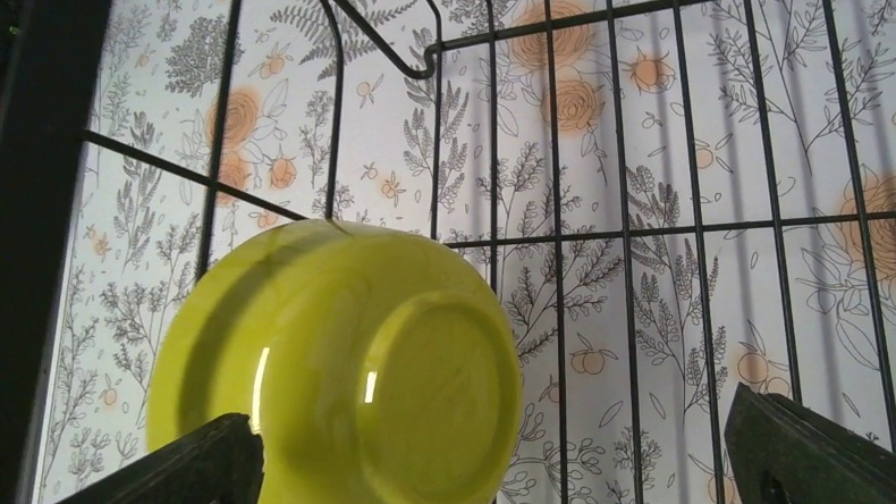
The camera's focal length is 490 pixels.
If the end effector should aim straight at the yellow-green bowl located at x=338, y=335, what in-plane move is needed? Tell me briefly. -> Move 35 mm left and 11 mm up.
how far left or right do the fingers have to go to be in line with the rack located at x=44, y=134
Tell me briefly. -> Should be 97 mm left.
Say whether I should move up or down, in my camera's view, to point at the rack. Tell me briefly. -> Should be up.
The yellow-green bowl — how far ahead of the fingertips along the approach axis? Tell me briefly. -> Around 20 mm forward.
